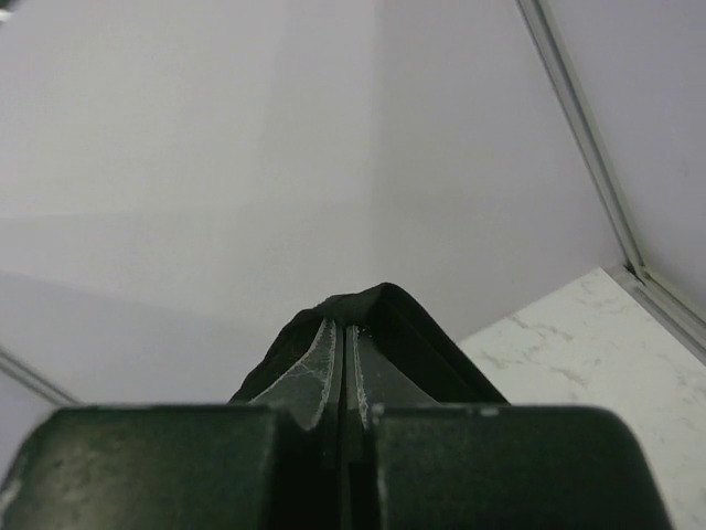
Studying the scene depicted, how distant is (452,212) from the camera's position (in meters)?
0.79

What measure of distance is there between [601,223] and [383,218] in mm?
414

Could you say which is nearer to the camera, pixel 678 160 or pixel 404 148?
pixel 678 160

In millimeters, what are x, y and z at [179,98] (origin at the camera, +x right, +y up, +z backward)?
(-271, 264, -677)

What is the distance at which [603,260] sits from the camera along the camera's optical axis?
0.85m

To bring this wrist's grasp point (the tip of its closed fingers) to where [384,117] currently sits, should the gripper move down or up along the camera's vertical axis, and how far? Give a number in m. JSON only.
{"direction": "up", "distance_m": 0.262}

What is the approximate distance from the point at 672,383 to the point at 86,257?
1.00 meters

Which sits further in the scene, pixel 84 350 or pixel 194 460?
pixel 84 350

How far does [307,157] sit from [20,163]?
1.580 ft

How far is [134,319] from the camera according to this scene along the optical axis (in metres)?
0.89

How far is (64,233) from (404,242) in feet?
2.06

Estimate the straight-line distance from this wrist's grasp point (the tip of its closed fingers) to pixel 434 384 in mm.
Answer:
41

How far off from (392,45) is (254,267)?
45.9 cm

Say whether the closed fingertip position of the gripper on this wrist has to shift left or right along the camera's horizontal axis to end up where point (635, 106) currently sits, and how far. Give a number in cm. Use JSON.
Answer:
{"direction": "right", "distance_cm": 36.5}

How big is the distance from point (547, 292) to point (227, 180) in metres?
0.66

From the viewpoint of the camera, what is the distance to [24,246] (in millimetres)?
791

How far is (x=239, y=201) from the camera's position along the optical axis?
0.77 m

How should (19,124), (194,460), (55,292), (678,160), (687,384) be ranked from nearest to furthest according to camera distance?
(194,460) < (678,160) < (687,384) < (19,124) < (55,292)

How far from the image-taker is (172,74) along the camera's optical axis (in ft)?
2.17

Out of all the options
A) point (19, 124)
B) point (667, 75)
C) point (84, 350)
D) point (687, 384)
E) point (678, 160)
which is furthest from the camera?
point (84, 350)

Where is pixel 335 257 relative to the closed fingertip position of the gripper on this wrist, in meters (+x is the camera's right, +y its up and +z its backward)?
(-0.027, 0.036, -0.682)

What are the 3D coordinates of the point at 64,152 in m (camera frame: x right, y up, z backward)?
(-0.477, 0.188, -0.711)

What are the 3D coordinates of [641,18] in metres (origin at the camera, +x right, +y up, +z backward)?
(0.301, 0.257, -0.443)

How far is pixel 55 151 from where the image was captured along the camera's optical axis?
709 millimetres

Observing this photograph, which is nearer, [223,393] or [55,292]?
[55,292]

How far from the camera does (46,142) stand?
70.2 centimetres

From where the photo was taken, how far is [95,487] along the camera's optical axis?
0.101ft
